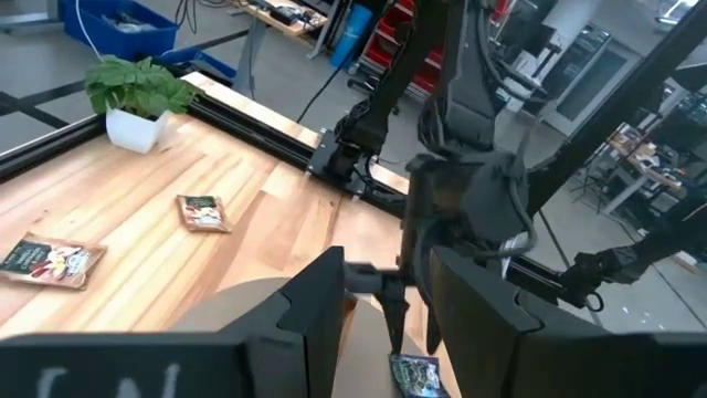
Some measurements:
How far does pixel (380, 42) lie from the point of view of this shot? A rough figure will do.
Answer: About 13 feet
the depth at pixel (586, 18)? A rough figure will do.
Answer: About 13 feet
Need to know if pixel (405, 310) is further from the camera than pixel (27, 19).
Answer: No
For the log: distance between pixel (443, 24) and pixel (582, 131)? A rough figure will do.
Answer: About 1 foot
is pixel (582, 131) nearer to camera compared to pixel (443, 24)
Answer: No
